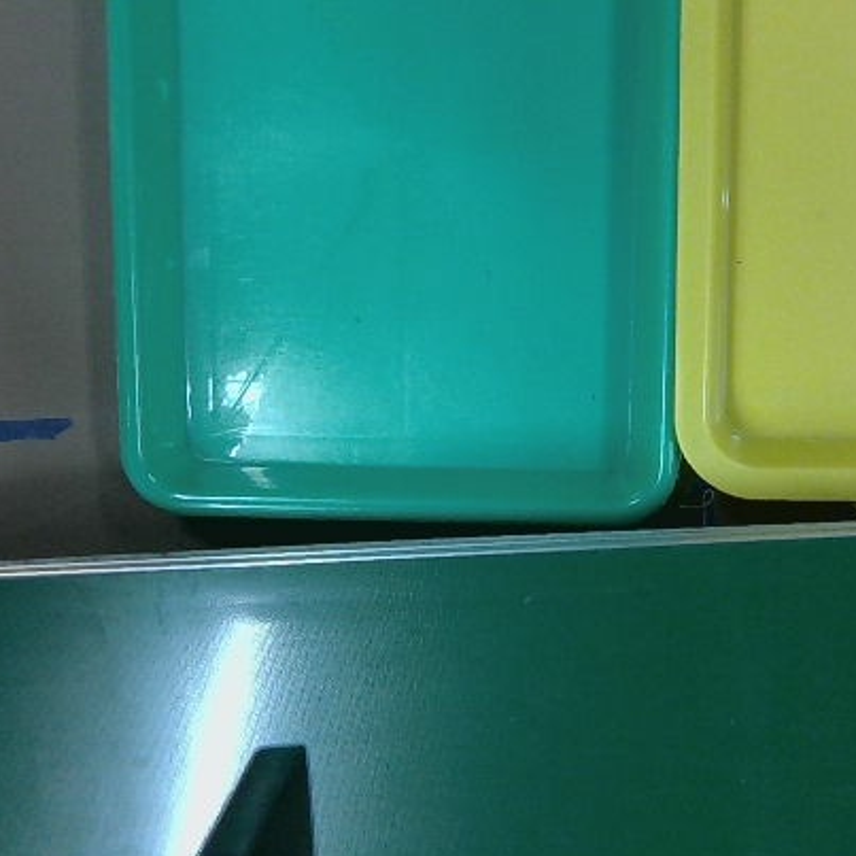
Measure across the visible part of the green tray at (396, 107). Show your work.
Physical span ~ 24.9 cm
Opposite edges: (115, 209), (674, 209)
Apparent span = 674 - 115 = 559 px
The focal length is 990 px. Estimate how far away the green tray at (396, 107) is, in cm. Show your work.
Depth = focal length * physical span / apparent span = 990 * 24.9 / 559 = 44.1 cm
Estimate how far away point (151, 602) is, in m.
0.409
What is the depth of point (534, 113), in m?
0.445
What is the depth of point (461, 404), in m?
0.462
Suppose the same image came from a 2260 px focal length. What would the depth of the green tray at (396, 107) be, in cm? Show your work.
Depth = focal length * physical span / apparent span = 2260 * 24.9 / 559 = 100.7 cm
